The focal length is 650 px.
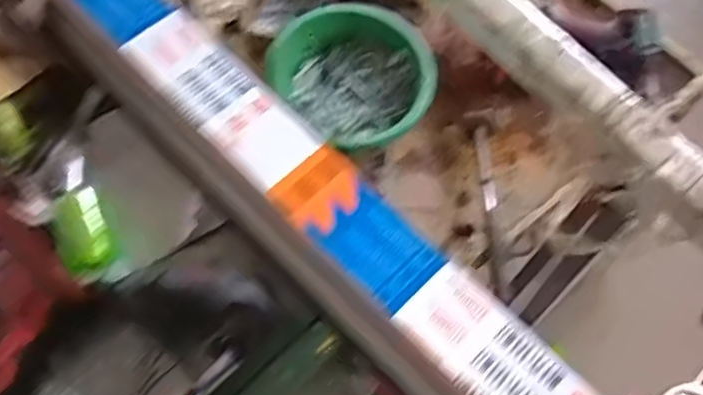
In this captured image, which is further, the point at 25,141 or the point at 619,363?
the point at 619,363

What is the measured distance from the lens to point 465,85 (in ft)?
3.250

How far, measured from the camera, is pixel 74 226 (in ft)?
2.492

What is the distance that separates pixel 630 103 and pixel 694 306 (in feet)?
2.029

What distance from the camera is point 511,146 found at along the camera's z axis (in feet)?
2.996

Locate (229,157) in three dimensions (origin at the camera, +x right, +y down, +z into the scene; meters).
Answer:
(-0.108, -0.036, 0.581)

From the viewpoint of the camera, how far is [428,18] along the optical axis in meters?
1.009

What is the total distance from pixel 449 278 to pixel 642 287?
2.546 feet

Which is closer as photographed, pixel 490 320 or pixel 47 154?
pixel 490 320

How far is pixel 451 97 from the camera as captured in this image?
1010 millimetres

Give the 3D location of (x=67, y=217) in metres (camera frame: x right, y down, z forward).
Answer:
(-0.330, 0.023, 0.765)

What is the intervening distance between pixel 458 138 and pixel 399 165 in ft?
0.337

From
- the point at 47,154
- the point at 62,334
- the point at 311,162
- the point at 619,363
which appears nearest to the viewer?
the point at 311,162

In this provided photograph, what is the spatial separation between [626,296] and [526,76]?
635 millimetres

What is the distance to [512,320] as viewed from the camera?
50.5cm

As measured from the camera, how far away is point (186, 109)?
604 mm

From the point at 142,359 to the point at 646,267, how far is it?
2.798ft

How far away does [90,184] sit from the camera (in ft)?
2.534

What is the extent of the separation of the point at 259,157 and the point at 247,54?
0.462m

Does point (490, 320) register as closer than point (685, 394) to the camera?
No

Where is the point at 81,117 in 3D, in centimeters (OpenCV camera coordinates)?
(-34.8, -10.3, 84.8)

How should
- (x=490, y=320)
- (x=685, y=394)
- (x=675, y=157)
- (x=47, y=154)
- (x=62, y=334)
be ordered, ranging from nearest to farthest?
(x=685, y=394), (x=490, y=320), (x=675, y=157), (x=62, y=334), (x=47, y=154)

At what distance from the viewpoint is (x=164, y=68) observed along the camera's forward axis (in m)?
0.622
